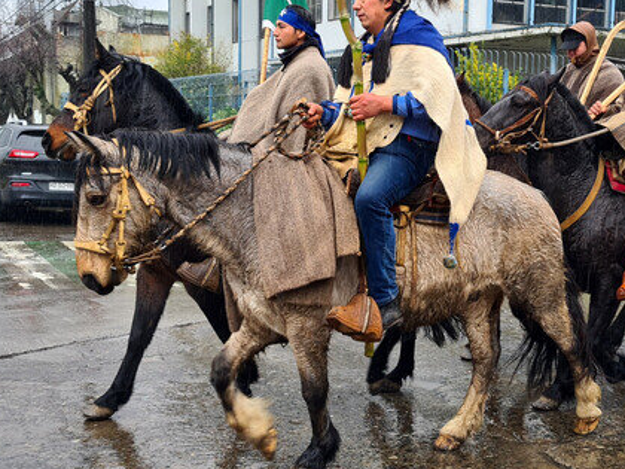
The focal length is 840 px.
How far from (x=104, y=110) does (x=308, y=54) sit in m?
1.43

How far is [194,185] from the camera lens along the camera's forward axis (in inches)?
165

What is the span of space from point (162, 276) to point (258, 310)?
50.6 inches

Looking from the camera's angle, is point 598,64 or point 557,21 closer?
point 598,64

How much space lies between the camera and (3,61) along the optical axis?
4412cm

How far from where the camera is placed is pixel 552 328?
511 cm

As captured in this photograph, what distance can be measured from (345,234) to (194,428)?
171 cm

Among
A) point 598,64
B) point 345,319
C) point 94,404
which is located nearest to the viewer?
point 345,319

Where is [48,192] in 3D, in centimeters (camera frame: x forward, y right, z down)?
(1549, -477, -76)

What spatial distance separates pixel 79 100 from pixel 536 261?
321 centimetres

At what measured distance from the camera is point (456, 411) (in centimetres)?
551

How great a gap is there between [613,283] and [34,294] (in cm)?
631

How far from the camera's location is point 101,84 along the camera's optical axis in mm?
5736

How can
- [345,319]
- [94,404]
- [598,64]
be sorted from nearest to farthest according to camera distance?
[345,319] < [94,404] < [598,64]

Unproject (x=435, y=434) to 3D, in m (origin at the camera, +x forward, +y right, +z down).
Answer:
(5.07, 0.74, 1.20)

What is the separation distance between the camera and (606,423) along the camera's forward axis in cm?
527

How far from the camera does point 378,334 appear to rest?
431cm

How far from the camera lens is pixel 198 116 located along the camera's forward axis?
5810 millimetres

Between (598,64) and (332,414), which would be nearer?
(332,414)

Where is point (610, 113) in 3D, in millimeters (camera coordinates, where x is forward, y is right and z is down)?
(6733, 2436, -984)

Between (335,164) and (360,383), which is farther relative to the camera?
(360,383)

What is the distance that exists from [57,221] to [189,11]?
26616 millimetres

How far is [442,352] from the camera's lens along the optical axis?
710cm
